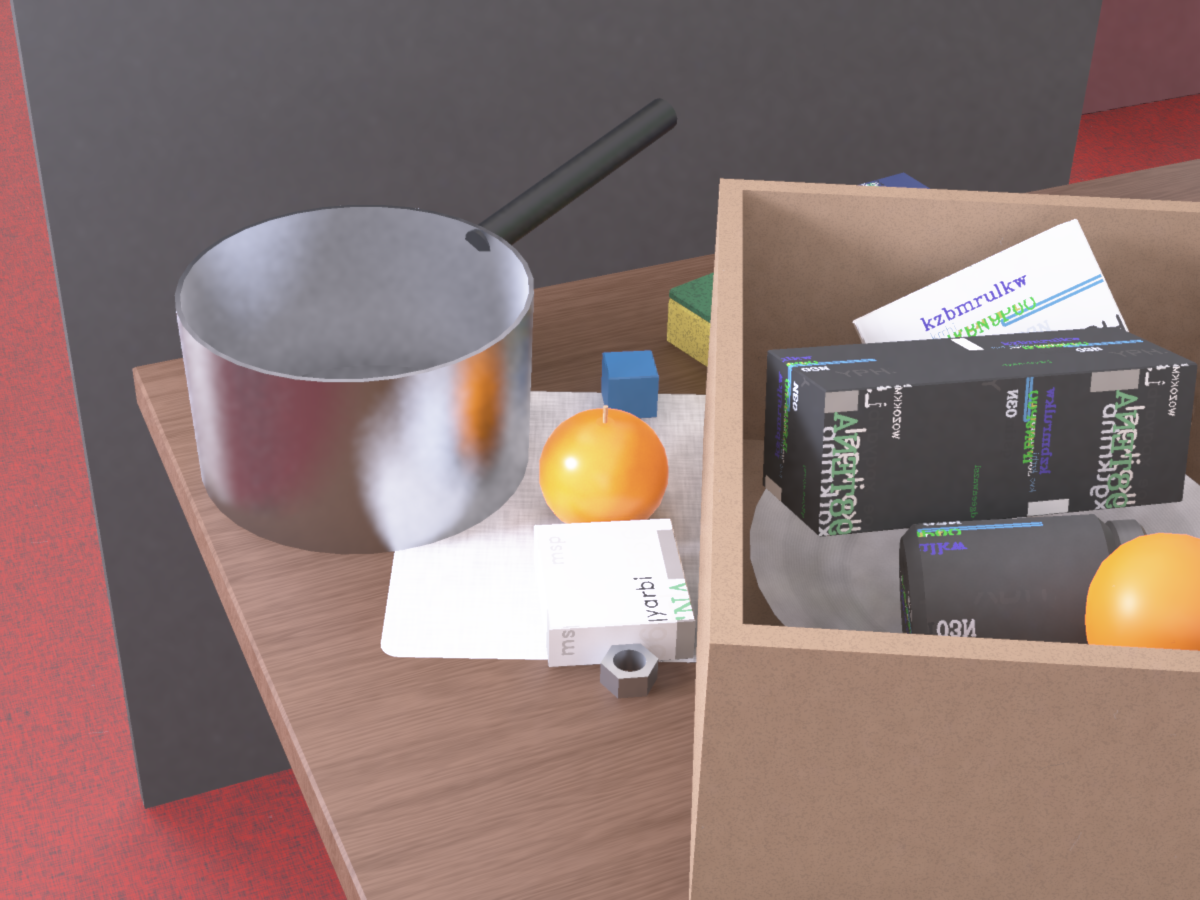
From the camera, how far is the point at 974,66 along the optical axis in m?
1.66

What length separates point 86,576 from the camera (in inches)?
79.06

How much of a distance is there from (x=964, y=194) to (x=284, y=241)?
402mm

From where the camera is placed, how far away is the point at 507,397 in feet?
3.38

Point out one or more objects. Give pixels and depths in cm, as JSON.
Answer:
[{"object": "nut", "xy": [629, 661], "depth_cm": 95.2}, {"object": "pot", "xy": [372, 324], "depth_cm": 116.6}]

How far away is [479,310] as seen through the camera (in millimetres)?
1132

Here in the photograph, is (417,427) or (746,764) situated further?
(417,427)

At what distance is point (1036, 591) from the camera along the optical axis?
0.81 m

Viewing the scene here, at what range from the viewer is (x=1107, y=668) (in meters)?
0.71

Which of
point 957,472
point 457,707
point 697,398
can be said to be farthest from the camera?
point 697,398

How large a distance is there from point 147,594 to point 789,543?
2.624 feet

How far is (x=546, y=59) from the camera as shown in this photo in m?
1.48

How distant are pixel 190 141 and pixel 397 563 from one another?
510mm

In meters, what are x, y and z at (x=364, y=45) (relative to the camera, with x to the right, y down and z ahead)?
(-0.178, -0.307, 1.406)

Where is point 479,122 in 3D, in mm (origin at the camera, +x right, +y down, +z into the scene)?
(-96, -262, 1482)

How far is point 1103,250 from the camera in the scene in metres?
1.04

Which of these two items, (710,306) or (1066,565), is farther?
(710,306)

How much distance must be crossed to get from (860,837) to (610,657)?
210 millimetres
